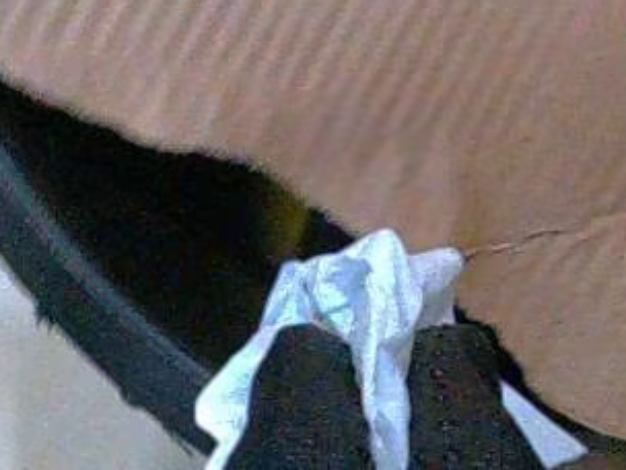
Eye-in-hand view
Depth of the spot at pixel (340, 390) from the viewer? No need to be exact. 3 in
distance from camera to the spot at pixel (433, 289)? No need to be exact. 4 in
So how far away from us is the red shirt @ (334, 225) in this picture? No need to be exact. no red shirt in this image
